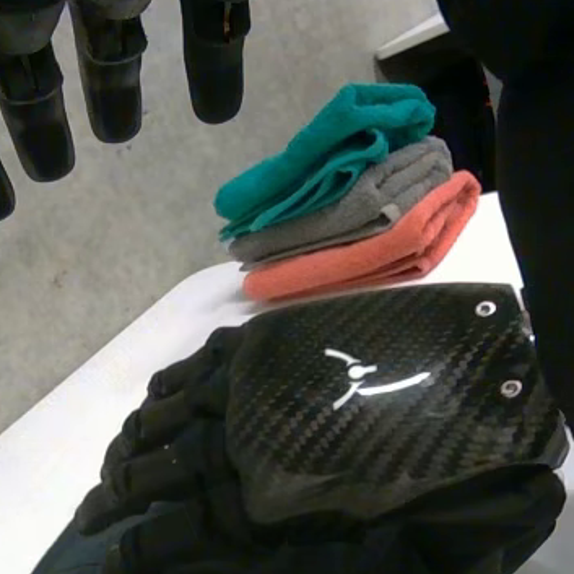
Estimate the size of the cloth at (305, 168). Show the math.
Real span ~ 24.1 cm
Endpoints: (221, 231), (417, 87)
Apparent span = sqrt((417 - 221)**2 + (231 - 87)**2) = 243 px
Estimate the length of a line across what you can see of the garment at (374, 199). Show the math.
Real span ~ 21.2 cm
Endpoints: (261, 261), (450, 158)
Apparent span = sqrt((450 - 261)**2 + (261 - 158)**2) = 215 px
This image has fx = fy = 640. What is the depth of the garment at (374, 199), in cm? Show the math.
Distance from the camera = focal length * real span / apparent span = 640 * 21.2 / 215 = 63.1 cm
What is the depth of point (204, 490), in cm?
20.1
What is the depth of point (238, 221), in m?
0.675
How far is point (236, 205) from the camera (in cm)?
65.7
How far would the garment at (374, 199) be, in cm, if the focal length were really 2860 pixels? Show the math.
Distance from the camera = focal length * real span / apparent span = 2860 * 21.2 / 215 = 282.0 cm
